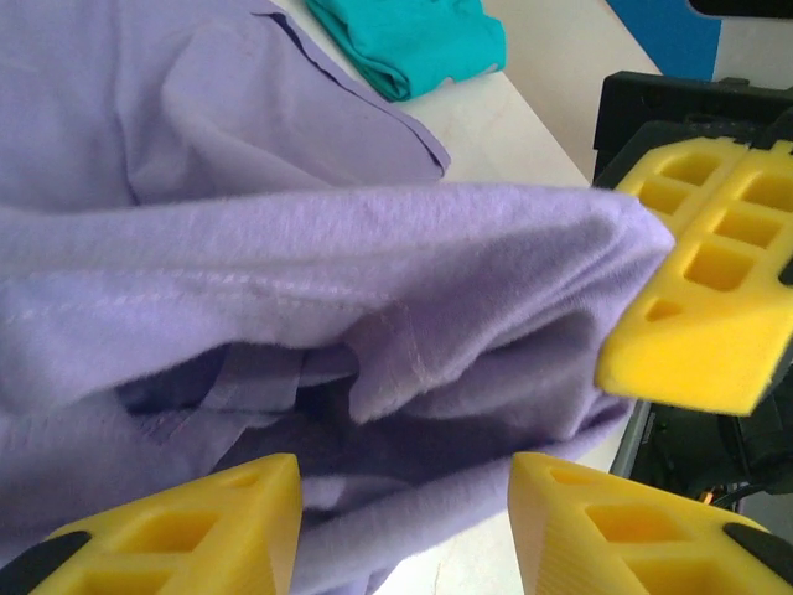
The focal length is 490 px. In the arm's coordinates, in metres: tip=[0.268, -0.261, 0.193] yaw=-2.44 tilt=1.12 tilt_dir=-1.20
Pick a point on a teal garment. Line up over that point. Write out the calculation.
Teal garment: pixel (409, 46)
Where the gripper would land: (192, 553)
Error right in the picture ≈ 0.095 m
Error up in the picture ≈ 0.418 m
Picture right, in the arm's axes = (cos(yaw), sin(yaw)) = (cos(-2.44), sin(-2.44)) = (-0.764, -0.645)
Picture up, in the arm's axes = (-sin(yaw), cos(yaw)) = (0.645, -0.764)
Move = error right * picture right + error up * picture up = 0.095 * (-0.764, -0.645) + 0.418 * (0.645, -0.764) = (0.197, -0.381) m
New position = tip + move = (0.268, -0.261) + (0.197, -0.381) = (0.465, -0.642) m
Length of the move = sqrt(0.197^2 + (-0.381)^2) = 0.429 m
Lined up before moving (within 0.02 m)? 0.429 >= 0.02, so no
